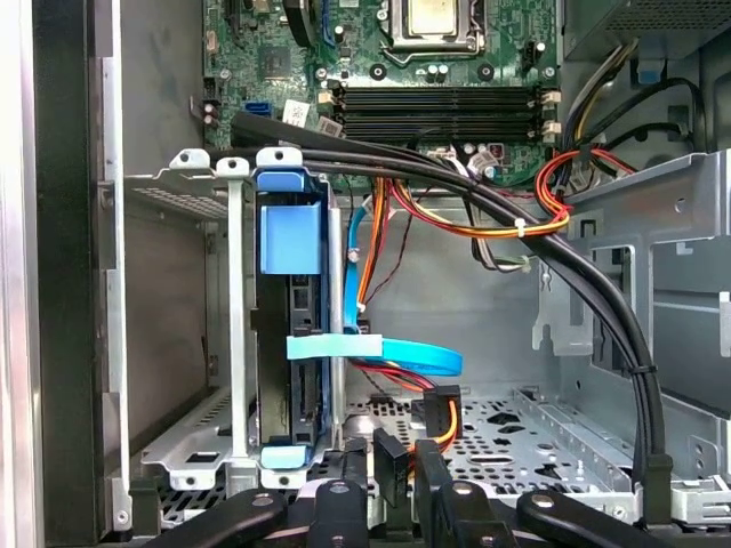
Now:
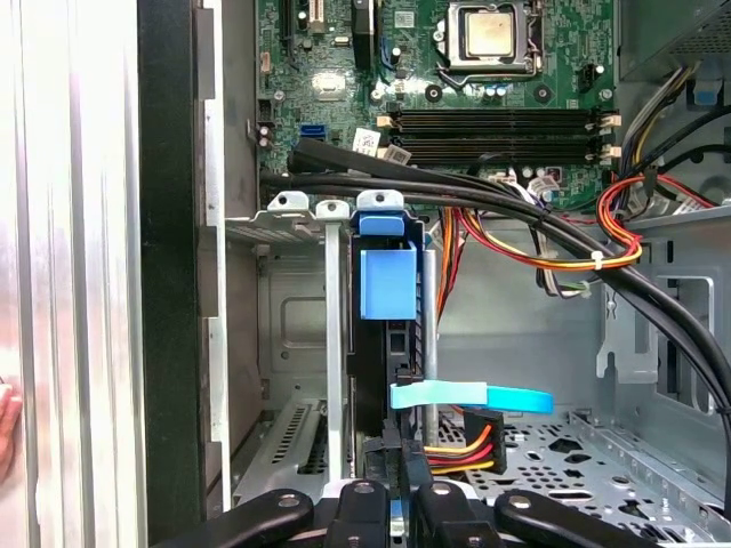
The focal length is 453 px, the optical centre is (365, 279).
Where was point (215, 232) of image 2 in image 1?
[113, 186]
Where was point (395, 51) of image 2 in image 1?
[338, 30]
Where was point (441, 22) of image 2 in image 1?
[385, 1]
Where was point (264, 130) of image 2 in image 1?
[208, 108]
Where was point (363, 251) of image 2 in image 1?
[264, 207]
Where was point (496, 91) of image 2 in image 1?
[438, 69]
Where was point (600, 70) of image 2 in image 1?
[541, 47]
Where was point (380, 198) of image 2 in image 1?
[279, 155]
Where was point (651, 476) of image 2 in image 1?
[573, 442]
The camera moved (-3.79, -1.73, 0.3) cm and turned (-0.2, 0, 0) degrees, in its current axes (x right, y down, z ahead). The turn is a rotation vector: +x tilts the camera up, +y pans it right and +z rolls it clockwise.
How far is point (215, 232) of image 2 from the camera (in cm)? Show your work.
In image 1: (113, 186)
Lens distortion: small
Corrected for the turn = (113, 186) rotated by (0.2, 0, 0) degrees = (113, 184)
Shift in x = 113 - 215 = -102 px
Pixels from centre = 113 - 365 = -252 px
Depth = (focal length * move right - pixels from centre * move ahead) / shift = (453 * (-3.79) - (-252) * 0.3) / (-102) = (-1716.87 - (-75.6)) / (-102) = -1641.27 / (-102) = 16.1 cm
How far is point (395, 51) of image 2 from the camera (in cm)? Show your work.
In image 1: (338, 30)
Lens distortion: small
Corrected for the turn = (338, 30) rotated by (0.2, 0, 0) degrees = (338, 28)
Shift in x = 338 - 395 = -57 px
Pixels from centre = 338 - 365 = -27 px
Depth = (focal length * move right - pixels from centre * move ahead) / shift = (453 * (-3.79) - (-27) * 0.3) / (-57) = (-1716.87 - (-8.1)) / (-57) = -1708.77 / (-57) = 30.0 cm
